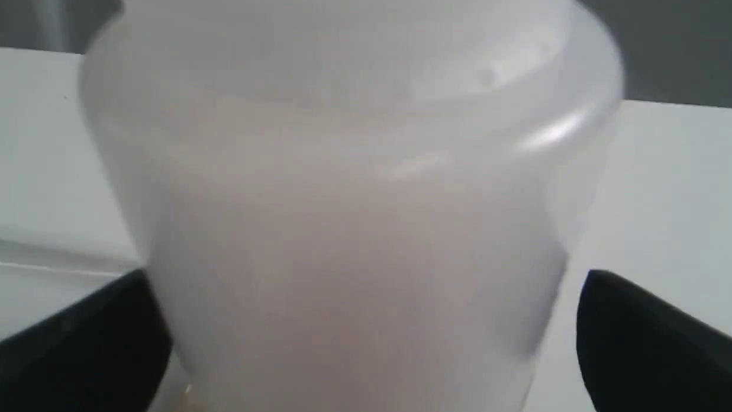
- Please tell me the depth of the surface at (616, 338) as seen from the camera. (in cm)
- 10 centimeters
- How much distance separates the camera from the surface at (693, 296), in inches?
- 9 inches
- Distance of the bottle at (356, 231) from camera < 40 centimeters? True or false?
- true
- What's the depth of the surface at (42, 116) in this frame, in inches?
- 12 inches
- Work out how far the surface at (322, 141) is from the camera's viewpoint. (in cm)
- 26 centimeters
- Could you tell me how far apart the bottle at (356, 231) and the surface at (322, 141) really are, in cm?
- 6 centimeters
